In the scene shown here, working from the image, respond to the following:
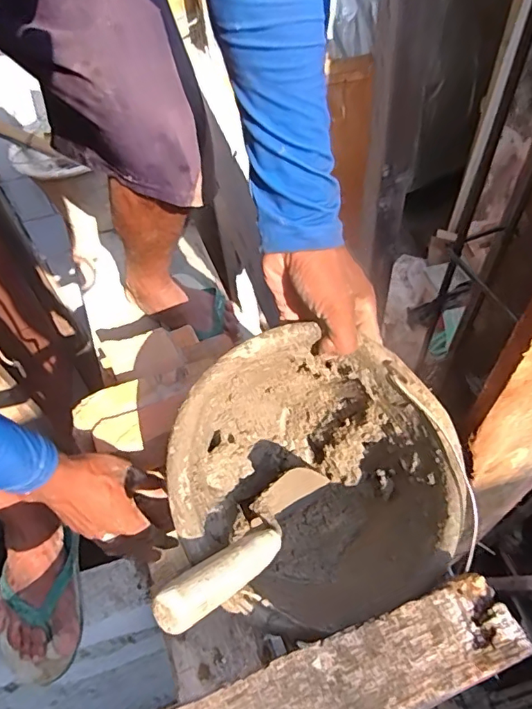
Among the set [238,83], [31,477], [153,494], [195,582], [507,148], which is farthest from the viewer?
[507,148]

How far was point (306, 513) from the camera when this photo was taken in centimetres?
54.2

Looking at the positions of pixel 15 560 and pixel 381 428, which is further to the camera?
pixel 15 560

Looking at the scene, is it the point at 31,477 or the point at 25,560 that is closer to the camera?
the point at 31,477

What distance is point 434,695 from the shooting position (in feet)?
1.058

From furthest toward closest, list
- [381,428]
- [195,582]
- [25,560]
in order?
[25,560]
[381,428]
[195,582]

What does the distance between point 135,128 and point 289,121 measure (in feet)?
0.587

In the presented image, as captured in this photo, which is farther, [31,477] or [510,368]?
[31,477]

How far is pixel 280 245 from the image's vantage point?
402 millimetres

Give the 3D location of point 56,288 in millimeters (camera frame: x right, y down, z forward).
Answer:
(-994, -316, 2379)

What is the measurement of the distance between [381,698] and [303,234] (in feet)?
1.066

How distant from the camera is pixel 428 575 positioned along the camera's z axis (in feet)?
1.340

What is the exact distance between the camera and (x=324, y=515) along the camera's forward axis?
1.773 feet

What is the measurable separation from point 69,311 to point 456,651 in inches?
95.57

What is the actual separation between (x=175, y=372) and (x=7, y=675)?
0.544 metres

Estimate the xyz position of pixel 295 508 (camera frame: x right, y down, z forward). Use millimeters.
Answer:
(33, 169, 548)

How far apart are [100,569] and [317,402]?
16.25 inches

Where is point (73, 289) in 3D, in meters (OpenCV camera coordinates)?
(-0.949, -0.322, 2.469)

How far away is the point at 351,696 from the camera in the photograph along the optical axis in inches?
12.59

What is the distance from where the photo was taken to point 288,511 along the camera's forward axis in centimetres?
54.2

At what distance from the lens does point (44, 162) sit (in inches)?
39.19

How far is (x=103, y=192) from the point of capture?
3.205ft

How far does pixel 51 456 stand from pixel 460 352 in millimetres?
521
